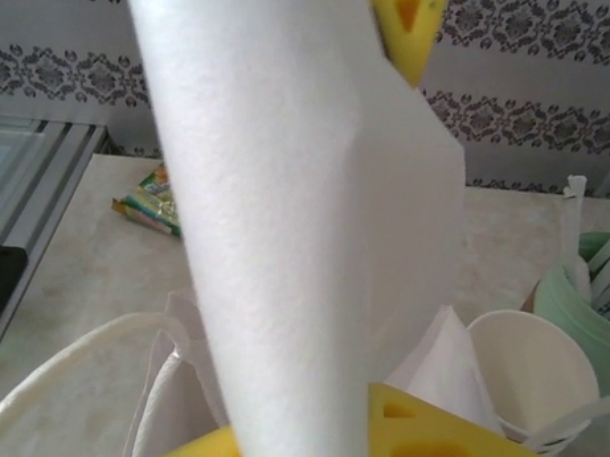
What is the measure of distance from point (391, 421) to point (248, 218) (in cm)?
4.4

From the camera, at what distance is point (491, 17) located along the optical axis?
564mm

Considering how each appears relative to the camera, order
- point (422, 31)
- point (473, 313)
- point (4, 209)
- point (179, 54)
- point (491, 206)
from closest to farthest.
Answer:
point (179, 54) → point (422, 31) → point (473, 313) → point (4, 209) → point (491, 206)

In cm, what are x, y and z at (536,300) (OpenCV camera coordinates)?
(19.0, 5.9, 41.4)

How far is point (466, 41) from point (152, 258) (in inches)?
16.71

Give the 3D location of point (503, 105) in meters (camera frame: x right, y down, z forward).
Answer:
(0.256, -0.159, 0.648)

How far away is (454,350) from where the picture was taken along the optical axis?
0.202 meters

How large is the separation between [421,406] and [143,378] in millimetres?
420

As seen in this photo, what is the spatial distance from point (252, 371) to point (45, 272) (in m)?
0.534

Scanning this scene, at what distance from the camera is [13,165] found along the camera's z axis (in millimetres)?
622

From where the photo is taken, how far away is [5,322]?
48.3 cm

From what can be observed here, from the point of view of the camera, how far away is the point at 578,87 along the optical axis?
62.4 centimetres

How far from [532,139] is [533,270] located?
20.6 cm

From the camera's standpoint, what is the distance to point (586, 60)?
0.597 m

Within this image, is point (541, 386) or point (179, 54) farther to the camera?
point (541, 386)

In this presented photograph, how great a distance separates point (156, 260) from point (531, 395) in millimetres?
373

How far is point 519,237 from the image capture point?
2.020ft

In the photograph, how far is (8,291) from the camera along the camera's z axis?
50.2cm

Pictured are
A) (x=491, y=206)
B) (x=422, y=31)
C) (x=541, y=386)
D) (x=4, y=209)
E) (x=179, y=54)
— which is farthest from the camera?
(x=491, y=206)

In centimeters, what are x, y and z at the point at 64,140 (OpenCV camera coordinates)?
(-29.5, -10.9, 66.2)

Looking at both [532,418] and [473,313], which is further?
[473,313]

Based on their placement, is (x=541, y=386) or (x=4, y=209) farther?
(x=4, y=209)

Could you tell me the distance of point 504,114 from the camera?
2.157 ft
